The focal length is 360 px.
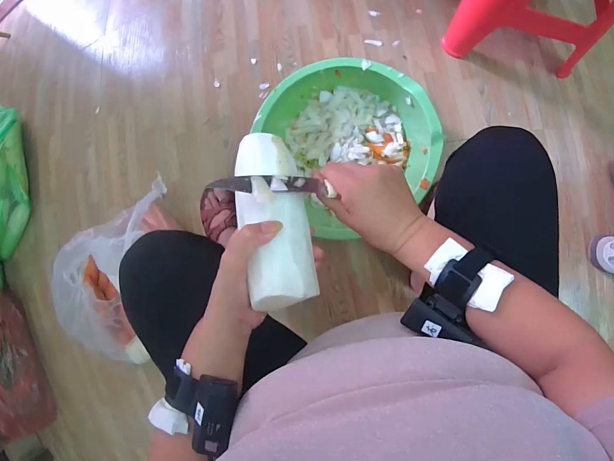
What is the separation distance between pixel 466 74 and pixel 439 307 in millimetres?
641

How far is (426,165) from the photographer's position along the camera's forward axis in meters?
0.622

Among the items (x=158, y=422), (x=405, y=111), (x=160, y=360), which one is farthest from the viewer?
(x=405, y=111)

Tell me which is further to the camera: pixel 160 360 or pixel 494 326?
pixel 160 360

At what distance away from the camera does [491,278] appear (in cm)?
27.8

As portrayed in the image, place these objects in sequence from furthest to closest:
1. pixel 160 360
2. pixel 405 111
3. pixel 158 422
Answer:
pixel 405 111 → pixel 160 360 → pixel 158 422

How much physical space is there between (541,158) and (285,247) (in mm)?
285

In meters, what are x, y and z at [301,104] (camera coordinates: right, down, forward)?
(-0.022, -0.255, 0.707)

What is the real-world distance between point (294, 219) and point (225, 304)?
3.80 inches

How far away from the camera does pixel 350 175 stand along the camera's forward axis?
33.7 cm

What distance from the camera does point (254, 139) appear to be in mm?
358

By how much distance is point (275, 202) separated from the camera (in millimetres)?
314

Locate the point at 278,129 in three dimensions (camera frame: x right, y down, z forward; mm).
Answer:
(-62, -198, 692)

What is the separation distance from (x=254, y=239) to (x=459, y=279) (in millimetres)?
180

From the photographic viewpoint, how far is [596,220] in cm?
69.3

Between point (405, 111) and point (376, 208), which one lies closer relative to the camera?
point (376, 208)

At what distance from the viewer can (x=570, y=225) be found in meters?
0.704

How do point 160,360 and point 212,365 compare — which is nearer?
point 212,365

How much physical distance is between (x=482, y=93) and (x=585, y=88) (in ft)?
1.069

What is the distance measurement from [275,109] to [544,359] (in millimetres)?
591

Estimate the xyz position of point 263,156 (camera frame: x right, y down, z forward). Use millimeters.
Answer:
(-44, -71, 344)

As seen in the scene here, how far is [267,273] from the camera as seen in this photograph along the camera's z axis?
0.998 feet

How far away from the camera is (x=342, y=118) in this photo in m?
0.704
